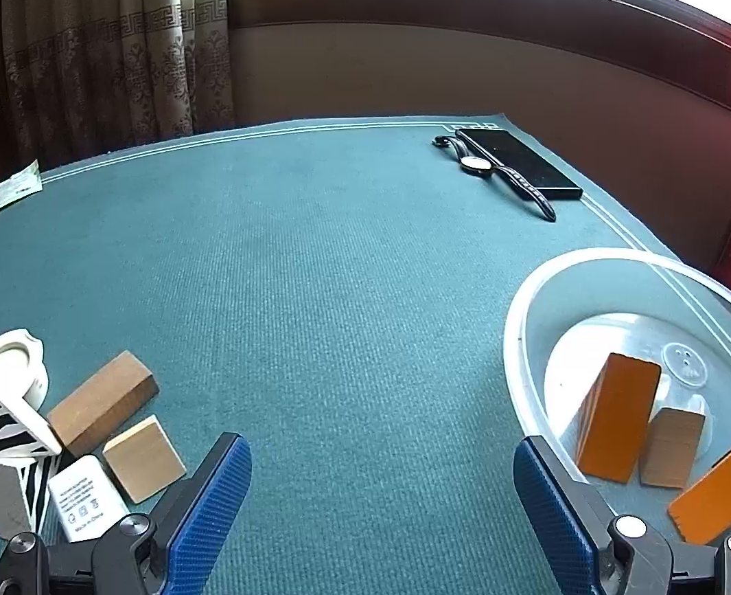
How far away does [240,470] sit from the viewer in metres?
0.105

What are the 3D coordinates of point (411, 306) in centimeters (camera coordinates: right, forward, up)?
(2.7, 24.9, -0.5)

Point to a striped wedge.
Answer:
[5, 430]

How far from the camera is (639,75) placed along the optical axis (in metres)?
0.517

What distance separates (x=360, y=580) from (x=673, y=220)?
0.787m

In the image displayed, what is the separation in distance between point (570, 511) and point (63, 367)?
0.850 ft

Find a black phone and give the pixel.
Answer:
(517,162)

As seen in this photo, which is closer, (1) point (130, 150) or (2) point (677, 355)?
(2) point (677, 355)

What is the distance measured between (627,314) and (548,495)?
21.5 centimetres

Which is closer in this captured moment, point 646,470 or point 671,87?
point 646,470

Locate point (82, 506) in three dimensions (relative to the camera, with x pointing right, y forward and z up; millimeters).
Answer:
(-113, 124, -80)

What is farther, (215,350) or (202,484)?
(215,350)

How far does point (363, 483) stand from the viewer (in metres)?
0.165

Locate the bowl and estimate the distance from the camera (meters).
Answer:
(524, 354), 0.177 meters

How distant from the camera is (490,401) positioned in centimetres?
19.7

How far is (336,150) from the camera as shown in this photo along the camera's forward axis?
42.9cm

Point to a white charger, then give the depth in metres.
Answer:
(88, 506), 0.125 metres

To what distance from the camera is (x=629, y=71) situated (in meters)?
0.520

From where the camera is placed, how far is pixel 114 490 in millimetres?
140

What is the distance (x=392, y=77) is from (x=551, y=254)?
0.550m

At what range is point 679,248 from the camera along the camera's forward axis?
637 millimetres
